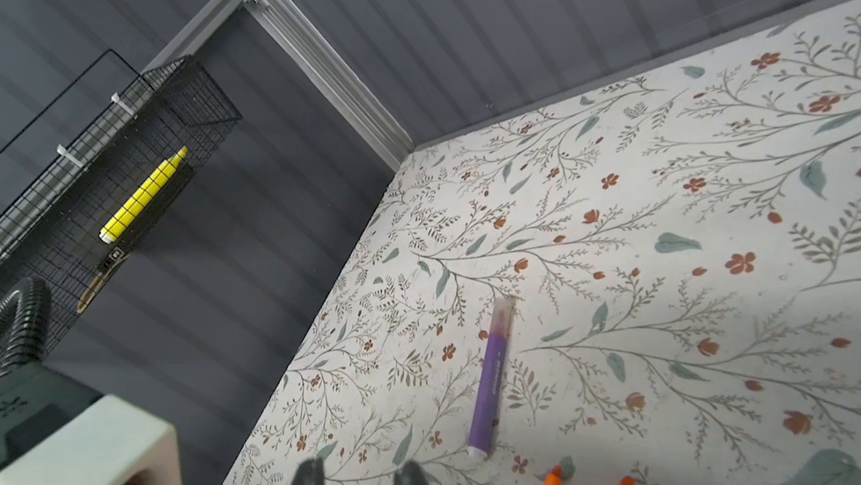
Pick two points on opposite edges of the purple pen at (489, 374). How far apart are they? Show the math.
Real size ≈ 13.3 cm
Endpoints: (477, 457), (502, 297)
Size in pixels = sqrt((502 - 477)^2 + (457 - 297)^2) = 162 px
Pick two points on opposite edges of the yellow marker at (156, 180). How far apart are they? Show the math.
Real size ≈ 12.5 cm
Endpoints: (103, 240), (186, 148)
Size in pixels = sqrt((186 - 103)^2 + (240 - 148)^2) = 124 px
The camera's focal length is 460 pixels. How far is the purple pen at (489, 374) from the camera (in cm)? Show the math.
Depth = focal length * real size / size in pixels = 460 * 13.3 / 162 = 37.8 cm
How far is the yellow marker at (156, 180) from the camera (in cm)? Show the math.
Depth = focal length * real size / size in pixels = 460 * 12.5 / 124 = 46.4 cm
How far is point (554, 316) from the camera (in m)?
0.378
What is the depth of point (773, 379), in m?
0.250
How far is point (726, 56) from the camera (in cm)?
41.3
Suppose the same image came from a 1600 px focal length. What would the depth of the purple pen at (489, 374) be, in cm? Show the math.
Depth = focal length * real size / size in pixels = 1600 * 13.3 / 162 = 131.4 cm
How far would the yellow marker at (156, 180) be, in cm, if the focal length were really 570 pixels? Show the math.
Depth = focal length * real size / size in pixels = 570 * 12.5 / 124 = 57.5 cm
